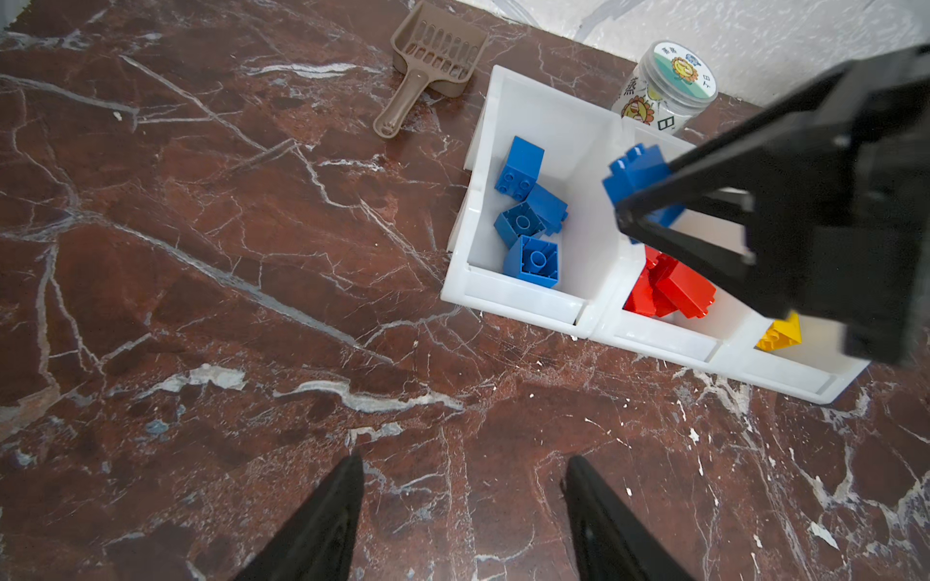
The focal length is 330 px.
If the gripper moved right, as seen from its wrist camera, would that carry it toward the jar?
yes
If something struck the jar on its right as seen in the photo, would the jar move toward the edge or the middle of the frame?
the middle
